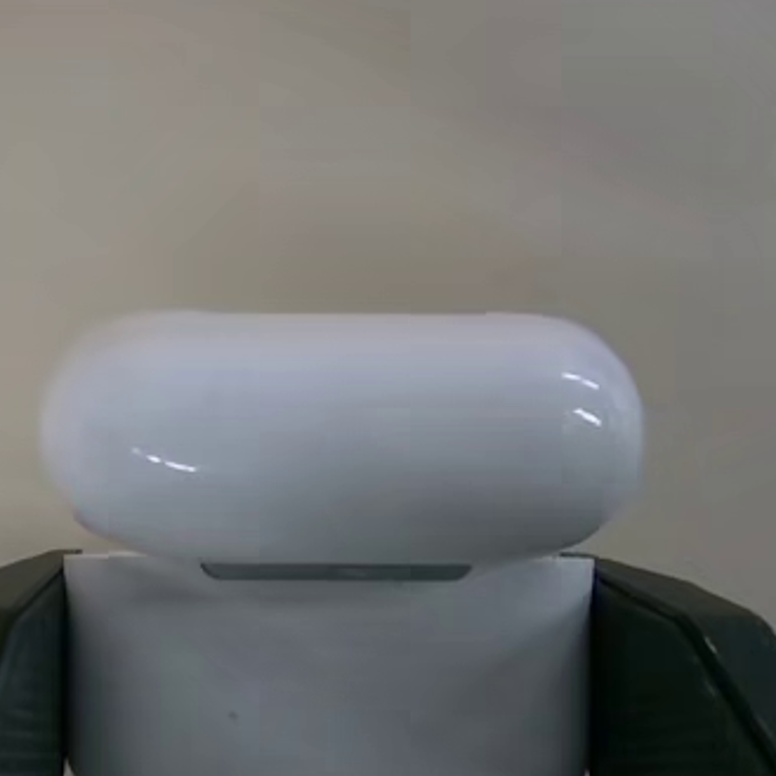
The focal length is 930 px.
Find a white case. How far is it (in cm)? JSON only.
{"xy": [336, 428], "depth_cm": 7.1}
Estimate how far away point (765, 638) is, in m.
0.072
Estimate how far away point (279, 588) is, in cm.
8.2
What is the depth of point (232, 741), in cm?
8.3
